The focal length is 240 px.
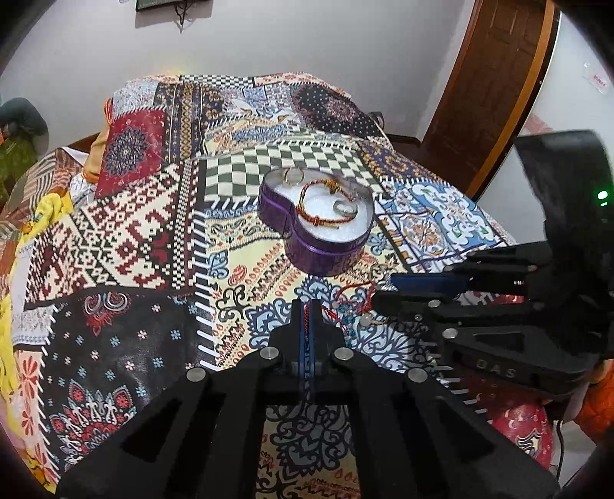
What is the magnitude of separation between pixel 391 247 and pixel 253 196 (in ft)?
0.456

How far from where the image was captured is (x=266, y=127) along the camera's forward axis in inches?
16.23

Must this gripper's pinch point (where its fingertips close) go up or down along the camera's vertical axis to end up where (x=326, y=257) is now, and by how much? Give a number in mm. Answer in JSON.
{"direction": "up", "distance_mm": 28}

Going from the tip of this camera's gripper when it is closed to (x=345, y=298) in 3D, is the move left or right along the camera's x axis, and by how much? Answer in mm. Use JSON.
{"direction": "right", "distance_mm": 27}

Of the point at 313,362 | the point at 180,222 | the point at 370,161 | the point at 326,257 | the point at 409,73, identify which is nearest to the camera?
the point at 313,362

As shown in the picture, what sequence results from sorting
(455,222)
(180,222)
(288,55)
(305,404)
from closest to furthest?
(305,404) < (180,222) < (455,222) < (288,55)

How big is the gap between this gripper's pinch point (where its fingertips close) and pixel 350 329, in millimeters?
35

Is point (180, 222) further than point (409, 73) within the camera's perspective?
No

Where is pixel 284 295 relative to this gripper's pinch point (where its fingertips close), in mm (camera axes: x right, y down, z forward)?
(-15, -4, 19)

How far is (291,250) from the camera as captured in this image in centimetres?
17.0

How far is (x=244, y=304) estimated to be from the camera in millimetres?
149

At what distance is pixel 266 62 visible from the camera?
1.030 m

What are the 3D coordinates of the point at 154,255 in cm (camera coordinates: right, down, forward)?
(-12.6, 0.7, 16.4)

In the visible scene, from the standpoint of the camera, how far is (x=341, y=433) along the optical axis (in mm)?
92

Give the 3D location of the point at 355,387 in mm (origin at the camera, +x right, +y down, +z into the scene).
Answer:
(15, 43, 63)

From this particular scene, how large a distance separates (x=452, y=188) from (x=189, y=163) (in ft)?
1.270

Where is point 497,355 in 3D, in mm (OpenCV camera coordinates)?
(77, 44, 65)

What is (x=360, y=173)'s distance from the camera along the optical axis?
290mm

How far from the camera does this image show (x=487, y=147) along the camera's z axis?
1256 mm

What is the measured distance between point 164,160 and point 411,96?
1.962 meters

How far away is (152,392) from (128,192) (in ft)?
0.620

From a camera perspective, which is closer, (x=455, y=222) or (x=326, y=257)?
(x=326, y=257)

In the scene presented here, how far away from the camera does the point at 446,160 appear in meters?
1.655

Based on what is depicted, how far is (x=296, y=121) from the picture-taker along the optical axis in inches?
20.94

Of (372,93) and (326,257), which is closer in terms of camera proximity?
(326,257)

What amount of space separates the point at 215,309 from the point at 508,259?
0.682 feet

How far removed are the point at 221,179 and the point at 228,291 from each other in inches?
4.75
